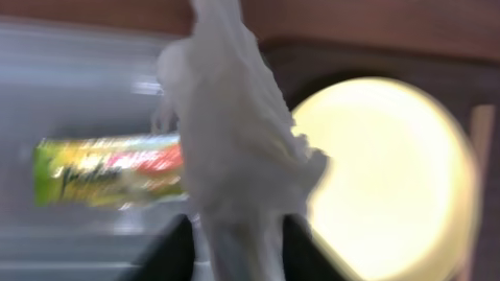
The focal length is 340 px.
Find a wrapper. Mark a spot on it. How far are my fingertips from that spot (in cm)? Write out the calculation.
Where the fingertips would meet: at (229, 231), depth ≈ 9.5 cm
Wrapper: at (118, 172), depth ≈ 25.2 cm
Forward = object depth − fingertip depth = 25.2 − 9.5 = 15.7 cm
Right of the fingertips ≈ -8.4 cm
Down from the fingertips ≈ 1.2 cm
Total distance = √(forward² + right² + down²) = √(15.7² + (-8.4)² + 1.2²) = 17.8 cm
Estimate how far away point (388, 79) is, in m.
0.309
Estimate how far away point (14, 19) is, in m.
0.272
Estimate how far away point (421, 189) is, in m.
0.299
